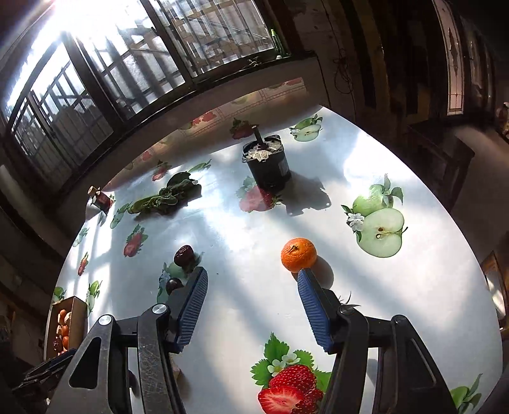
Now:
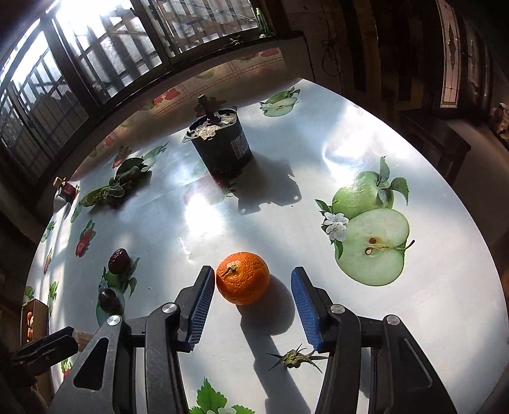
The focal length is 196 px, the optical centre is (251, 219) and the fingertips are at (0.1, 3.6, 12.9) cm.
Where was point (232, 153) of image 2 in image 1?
[278, 172]
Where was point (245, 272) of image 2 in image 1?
[303, 248]
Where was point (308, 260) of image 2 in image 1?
[339, 245]
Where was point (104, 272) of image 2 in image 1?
[164, 267]
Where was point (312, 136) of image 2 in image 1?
[335, 158]
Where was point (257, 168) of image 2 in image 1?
[297, 183]
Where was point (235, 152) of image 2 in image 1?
[281, 171]
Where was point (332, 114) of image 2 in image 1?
[349, 140]
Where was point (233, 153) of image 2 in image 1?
[279, 172]
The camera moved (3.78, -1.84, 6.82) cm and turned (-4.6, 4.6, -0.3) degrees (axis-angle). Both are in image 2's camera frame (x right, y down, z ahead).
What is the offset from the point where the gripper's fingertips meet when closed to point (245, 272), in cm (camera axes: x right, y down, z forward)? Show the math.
In image 1: (303, 248)
Lens distortion: small
Without the rotation = (303, 248) rotated by (4.6, -4.6, 0.3) degrees = (286, 232)
Disparity in x = 286 - 245 = 41 px
Pixels from centre = 286 - 251 = 35 px
Depth = (focal length · move right - pixels from centre · move ahead) / disparity = (196 · 3.78 - 35 · 6.82) / 41 = (740.88 - 238.7) / 41 = 502.18 / 41 = 12.2 cm
Right of the camera = (x - centre x) · depth / focal length = (245 - 251) · 12.2 / 196 = -0.4 cm
Down from the camera = (y - centre y) · depth / focal length = (272 - 219) · 12.2 / 196 = 3.3 cm
From the fingertips = (right, down, depth) - fingertips = (-0.4, 3.3, 12.2) - (0.1, 3.6, 12.9) = (-0.5, -0.3, -0.7) cm
Between the fingers? yes
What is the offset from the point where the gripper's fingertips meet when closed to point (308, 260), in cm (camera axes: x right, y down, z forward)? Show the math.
In image 1: (339, 245)
Lens distortion: small
Without the rotation = (339, 245) rotated by (4.6, -4.6, 0.3) degrees = (320, 229)
Disparity in y = 229 - 260 = -31 px
Pixels from centre = 229 - 219 = 10 px
Depth = (focal length · move down - pixels from centre · move ahead) / disparity = (196 · (-1.84) - 10 · 6.82) / (-31) = (-360.64 - 68.2) / (-31) = -428.84 / (-31) = 13.8 cm
Right of the camera ≈ 4.2 cm
Down from the camera ≈ 3.0 cm
From the fingertips = (right, down, depth) - fingertips = (4.2, 3.0, 13.8) - (0.1, 3.6, 12.9) = (4.1, -0.6, 0.9) cm
Between the fingers? maybe
